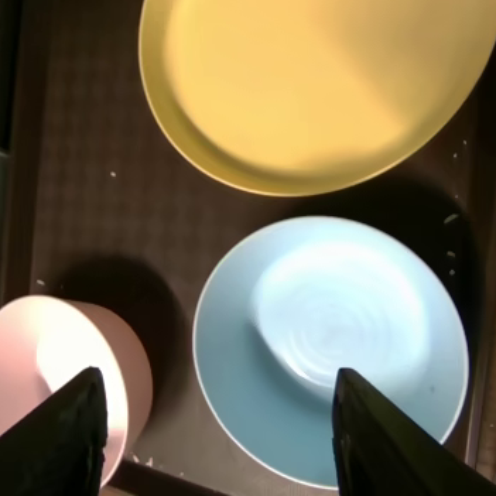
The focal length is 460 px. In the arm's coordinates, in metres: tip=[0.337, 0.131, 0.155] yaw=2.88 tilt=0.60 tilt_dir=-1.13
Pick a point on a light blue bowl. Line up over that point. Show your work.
Light blue bowl: pixel (322, 300)
Where the gripper would land: (337, 313)
Error right in the picture ≈ -0.008 m
Error up in the picture ≈ 0.006 m
Picture right, in the arm's axes = (cos(yaw), sin(yaw)) = (cos(2.88), sin(2.88)) = (-0.966, 0.259)
Picture up, in the arm's axes = (-sin(yaw), cos(yaw)) = (-0.259, -0.966)
Move = error right · picture right + error up · picture up = -0.008 · (-0.966, 0.259) + 0.006 · (-0.259, -0.966) = (0.006, -0.008) m
Target = tip + move = (0.337, 0.131) + (0.006, -0.008) = (0.343, 0.123) m
Length of the move = √(0.006² + (-0.008)²) = 0.010 m
Already lined up (within 0.02 m)? 0.010 < 0.02, so yes
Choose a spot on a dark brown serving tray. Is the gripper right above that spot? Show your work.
Dark brown serving tray: pixel (125, 222)
Where the gripper would land: (337, 313)
Error right in the picture ≈ -0.134 m
Error up in the picture ≈ 0.050 m
Picture right, in the arm's axes = (cos(yaw), sin(yaw)) = (cos(2.88), sin(2.88)) = (-0.966, 0.259)
Picture up, in the arm's axes = (-sin(yaw), cos(yaw)) = (-0.259, -0.966)
Move = error right · picture right + error up · picture up = -0.134 · (-0.966, 0.259) + 0.050 · (-0.259, -0.966) = (0.116, -0.083) m
Target = tip + move = (0.337, 0.131) + (0.116, -0.083) = (0.453, 0.048) m
Length of the move = √(0.116² + (-0.083)²) = 0.143 m
Lined up (within 0.02 m)? 0.143 ≥ 0.02, so no
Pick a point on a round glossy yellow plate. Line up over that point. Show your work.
Round glossy yellow plate: pixel (307, 79)
Where the gripper would land: (337, 313)
Error right in the picture ≈ -0.016 m
Error up in the picture ≈ 0.125 m
Picture right, in the arm's axes = (cos(yaw), sin(yaw)) = (cos(2.88), sin(2.88)) = (-0.966, 0.259)
Picture up, in the arm's axes = (-sin(yaw), cos(yaw)) = (-0.259, -0.966)
Move = error right · picture right + error up · picture up = -0.016 · (-0.966, 0.259) + 0.125 · (-0.259, -0.966) = (-0.017, -0.125) m
Target = tip + move = (0.337, 0.131) + (-0.017, -0.125) = (0.320, 0.006) m
Length of the move = √((-0.017)² + (-0.125)²) = 0.126 m
Already lined up (within 0.02 m)? 0.126 ≥ 0.02, so no
